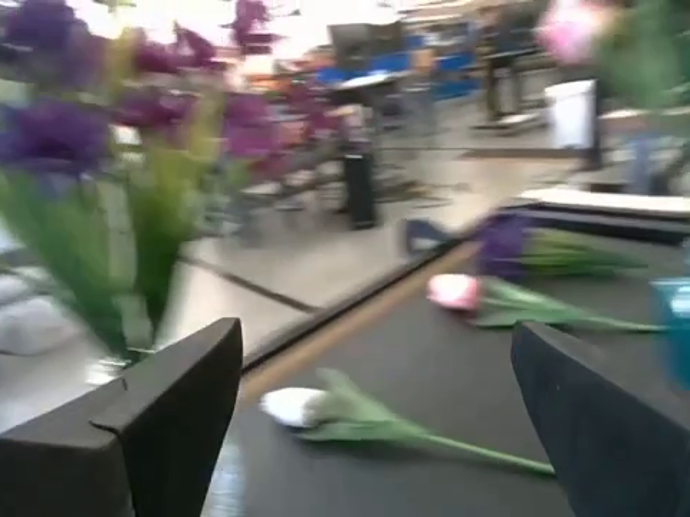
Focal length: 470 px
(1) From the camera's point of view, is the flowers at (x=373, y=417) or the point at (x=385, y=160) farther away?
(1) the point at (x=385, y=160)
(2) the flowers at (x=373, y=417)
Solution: (1)
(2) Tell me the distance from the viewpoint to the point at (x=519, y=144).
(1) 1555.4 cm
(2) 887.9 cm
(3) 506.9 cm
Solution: (3)
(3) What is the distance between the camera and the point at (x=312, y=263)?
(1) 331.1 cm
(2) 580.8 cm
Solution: (1)
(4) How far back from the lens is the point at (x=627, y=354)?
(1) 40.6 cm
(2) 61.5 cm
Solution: (1)
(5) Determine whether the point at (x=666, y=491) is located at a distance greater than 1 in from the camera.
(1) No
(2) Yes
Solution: (2)
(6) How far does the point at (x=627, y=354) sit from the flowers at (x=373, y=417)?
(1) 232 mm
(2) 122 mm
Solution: (1)
